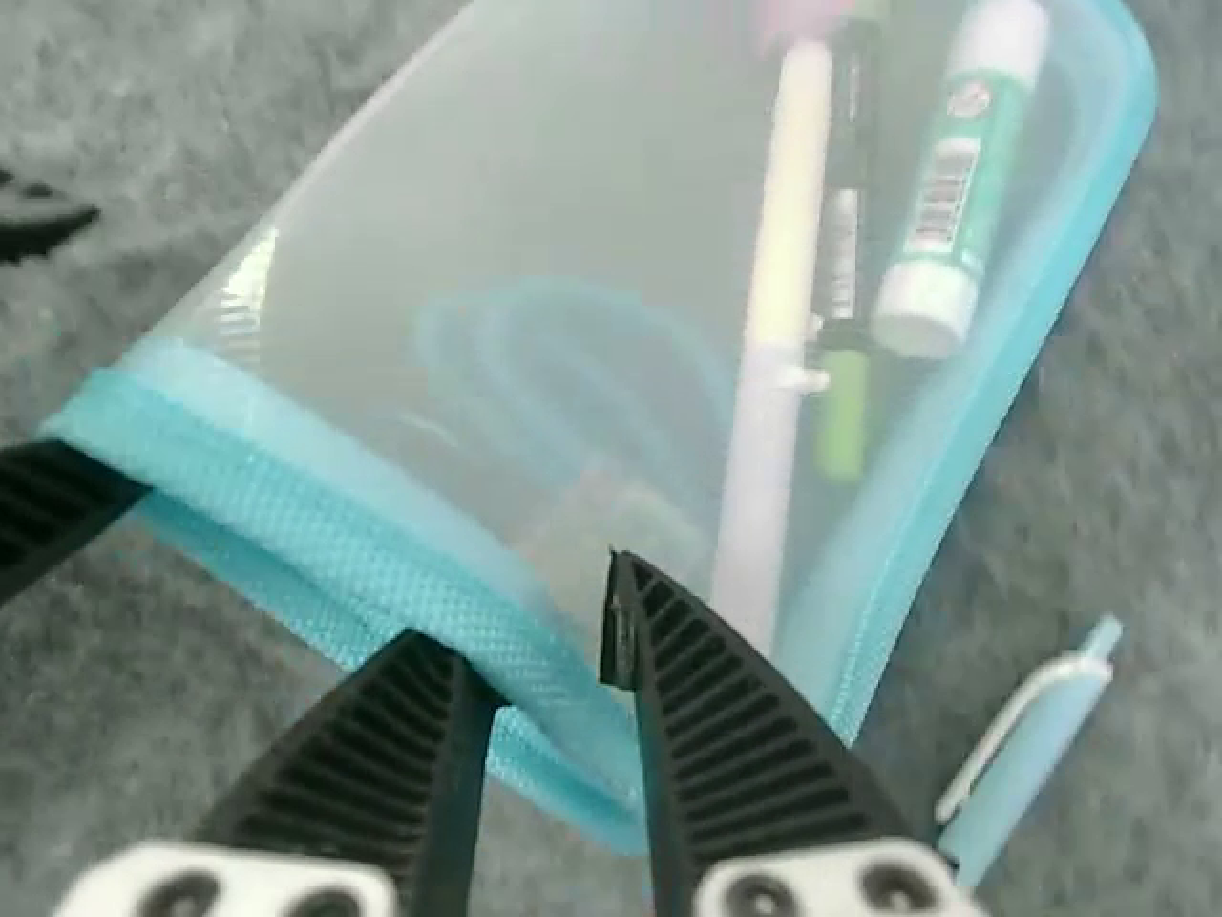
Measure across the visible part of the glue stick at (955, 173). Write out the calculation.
Physical span ≈ 2.1 cm
Edges: (922, 164), (1005, 188)
Span in the image = √((1005 − 922)² + (188 − 164)²) = 86 px
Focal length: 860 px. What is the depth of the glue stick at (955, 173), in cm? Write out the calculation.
Depth = focal length × physical span ÷ span in the image = 860 × 2.1 ÷ 86 = 21.0 cm
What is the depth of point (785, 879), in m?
0.073
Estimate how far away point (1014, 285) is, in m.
0.204
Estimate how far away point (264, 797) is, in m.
0.083
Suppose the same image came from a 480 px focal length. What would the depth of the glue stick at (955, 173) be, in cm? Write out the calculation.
Depth = focal length × physical span ÷ span in the image = 480 × 2.1 ÷ 86 = 11.7 cm
